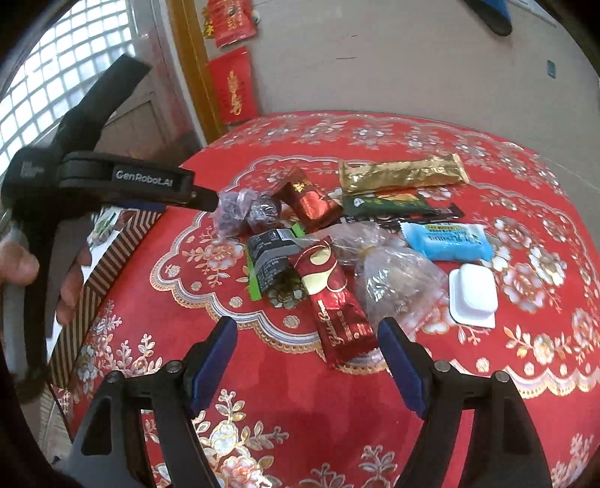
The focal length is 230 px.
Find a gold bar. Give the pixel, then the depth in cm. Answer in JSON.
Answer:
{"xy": [403, 172], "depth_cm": 23.8}

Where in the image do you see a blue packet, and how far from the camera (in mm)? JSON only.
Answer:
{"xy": [446, 242], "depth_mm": 166}

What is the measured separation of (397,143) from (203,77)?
67.2 cm

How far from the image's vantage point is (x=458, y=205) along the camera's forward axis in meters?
0.224

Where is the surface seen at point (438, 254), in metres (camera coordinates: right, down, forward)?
(0.112, -0.003, 0.171)

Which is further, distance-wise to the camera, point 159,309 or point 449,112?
point 449,112

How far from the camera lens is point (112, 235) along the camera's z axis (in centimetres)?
30.7

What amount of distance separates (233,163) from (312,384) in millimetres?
378

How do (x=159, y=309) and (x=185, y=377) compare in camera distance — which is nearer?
(x=185, y=377)

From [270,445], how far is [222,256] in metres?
0.176

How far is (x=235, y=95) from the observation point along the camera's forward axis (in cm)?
58.4

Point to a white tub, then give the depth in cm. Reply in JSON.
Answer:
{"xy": [473, 289], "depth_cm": 13.9}

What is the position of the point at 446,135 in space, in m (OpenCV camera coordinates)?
(0.294, -0.255, 0.365)

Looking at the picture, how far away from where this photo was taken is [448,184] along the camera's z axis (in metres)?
0.251

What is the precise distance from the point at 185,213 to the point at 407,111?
0.558 meters

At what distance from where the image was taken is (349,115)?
0.483 metres

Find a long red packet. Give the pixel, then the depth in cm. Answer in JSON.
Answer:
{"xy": [333, 300], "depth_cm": 14.2}

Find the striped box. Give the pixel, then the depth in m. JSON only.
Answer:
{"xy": [108, 270], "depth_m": 0.218}

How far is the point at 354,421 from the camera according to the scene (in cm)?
11.4

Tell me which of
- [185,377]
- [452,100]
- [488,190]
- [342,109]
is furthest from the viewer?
[342,109]

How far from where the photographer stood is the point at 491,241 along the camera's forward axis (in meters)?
0.182

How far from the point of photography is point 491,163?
28.4 cm
